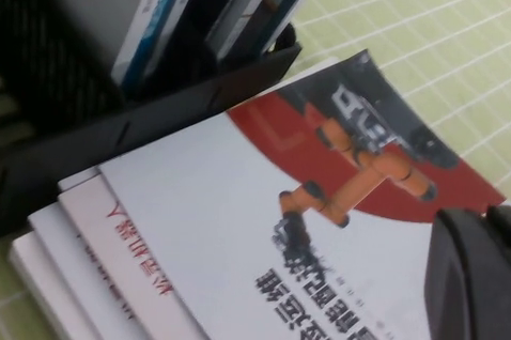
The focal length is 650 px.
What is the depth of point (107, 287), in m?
0.378
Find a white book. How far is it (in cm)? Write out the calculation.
Pixel: (101, 302)
Endpoints: (70, 288), (102, 268)
Size in the image = sqrt((102 - 70)**2 + (288 - 268)**2) = 38 px
Actual size ~ 2.1 cm
Distance from the camera = focal length * actual size / size in the image = 650 * 2.1 / 38 = 35.9 cm
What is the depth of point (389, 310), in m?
0.431
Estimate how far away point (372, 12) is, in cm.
74.0
